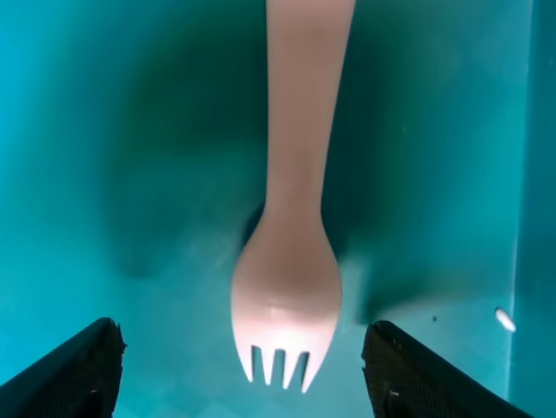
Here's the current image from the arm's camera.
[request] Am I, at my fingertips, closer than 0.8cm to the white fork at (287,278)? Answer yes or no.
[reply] No
